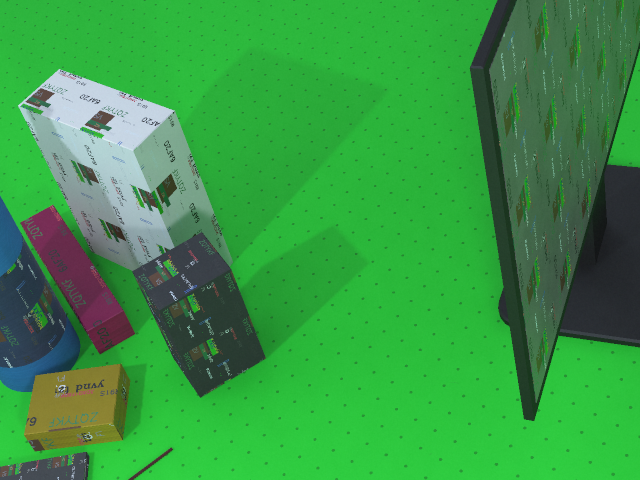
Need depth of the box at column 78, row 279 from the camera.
Looks like 1258 mm.
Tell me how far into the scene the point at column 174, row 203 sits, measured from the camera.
1176 mm, roughly.
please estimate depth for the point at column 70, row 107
1168 mm.
